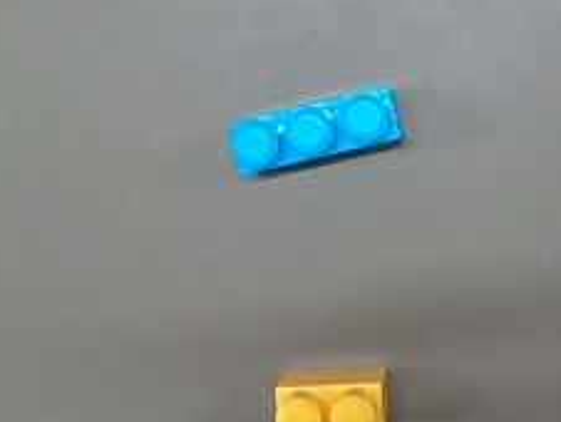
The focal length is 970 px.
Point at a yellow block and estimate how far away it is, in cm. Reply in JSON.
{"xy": [336, 400], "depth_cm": 56.3}
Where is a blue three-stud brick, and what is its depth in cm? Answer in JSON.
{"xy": [348, 125], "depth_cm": 54.0}
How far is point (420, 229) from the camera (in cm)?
59.0
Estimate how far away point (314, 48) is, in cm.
58.0
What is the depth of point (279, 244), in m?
0.592
